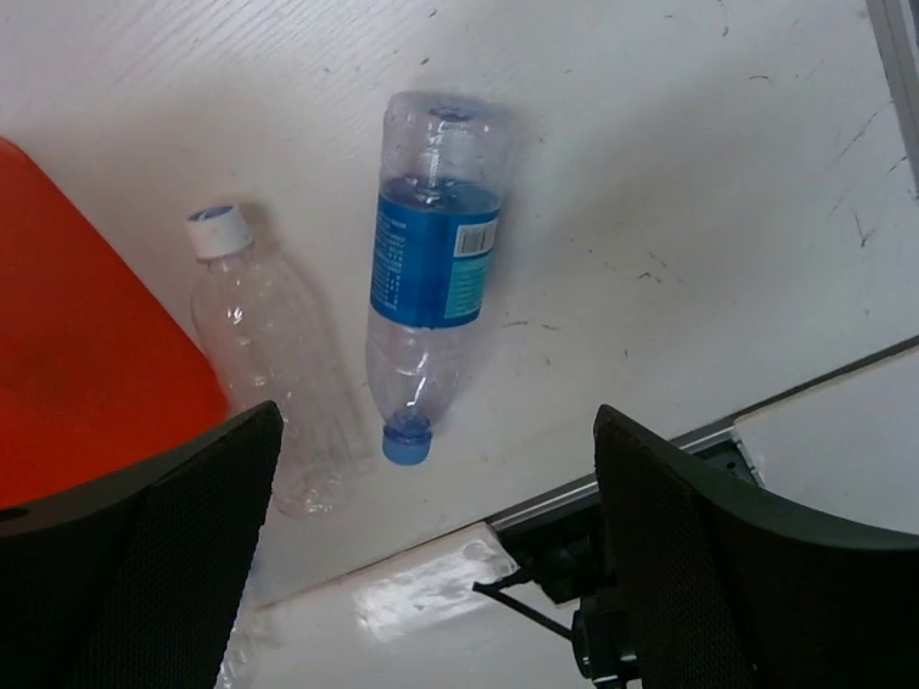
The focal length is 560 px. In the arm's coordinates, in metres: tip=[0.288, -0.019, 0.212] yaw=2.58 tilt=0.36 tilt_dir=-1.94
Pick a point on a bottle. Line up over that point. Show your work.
Bottle: pixel (445, 142)
Where the gripper would land: (470, 234)
Offset right in the image: about -0.014 m
Offset up in the image: about 0.041 m
Image right, in the arm's axes = (cos(yaw), sin(yaw)) = (cos(2.58), sin(2.58)) = (-0.846, 0.533)
Image up, in the arm's axes = (-sin(yaw), cos(yaw)) = (-0.533, -0.846)
Move = offset right * image right + offset up * image up = -0.014 * (-0.846, 0.533) + 0.041 * (-0.533, -0.846) = (-0.010, -0.042) m
Target = tip + move = (0.288, -0.019) + (-0.010, -0.042) = (0.278, -0.061) m
Distance to move = sqrt((-0.010)^2 + (-0.042)^2) = 0.043 m
Already lined up (within 0.02 m)? 0.043 >= 0.02, so no
